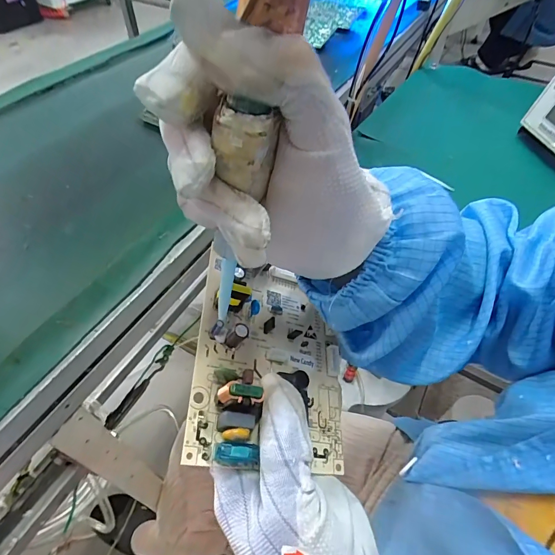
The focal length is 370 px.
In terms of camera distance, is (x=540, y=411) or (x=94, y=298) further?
(x=94, y=298)

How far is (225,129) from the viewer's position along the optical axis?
0.134 m

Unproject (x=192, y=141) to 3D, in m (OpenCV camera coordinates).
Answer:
(-0.032, -0.051, 0.140)

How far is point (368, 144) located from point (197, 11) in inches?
22.82

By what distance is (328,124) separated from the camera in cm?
13.5

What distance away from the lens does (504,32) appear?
6.761ft

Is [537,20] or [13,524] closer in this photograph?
[13,524]

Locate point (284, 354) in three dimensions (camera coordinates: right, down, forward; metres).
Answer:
(0.005, 0.051, 0.244)

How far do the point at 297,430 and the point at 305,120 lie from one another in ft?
0.479

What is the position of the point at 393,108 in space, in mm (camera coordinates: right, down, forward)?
(250, -361, 794)

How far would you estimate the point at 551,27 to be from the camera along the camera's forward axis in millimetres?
2047

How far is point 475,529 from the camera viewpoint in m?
0.214

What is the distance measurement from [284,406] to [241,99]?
0.483 ft

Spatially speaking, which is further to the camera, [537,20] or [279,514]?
[537,20]

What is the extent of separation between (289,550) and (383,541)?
21.2 cm

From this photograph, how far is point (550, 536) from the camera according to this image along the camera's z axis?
19.7 centimetres

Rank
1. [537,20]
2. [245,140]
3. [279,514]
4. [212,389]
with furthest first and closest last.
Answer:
[537,20], [212,389], [279,514], [245,140]

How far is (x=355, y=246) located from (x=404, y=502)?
0.822 feet

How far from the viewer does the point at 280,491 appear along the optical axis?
0.174 metres

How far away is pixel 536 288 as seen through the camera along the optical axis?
24.8 cm

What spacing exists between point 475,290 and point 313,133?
193 millimetres

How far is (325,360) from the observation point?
256 millimetres

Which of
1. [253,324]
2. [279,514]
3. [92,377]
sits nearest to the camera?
[279,514]
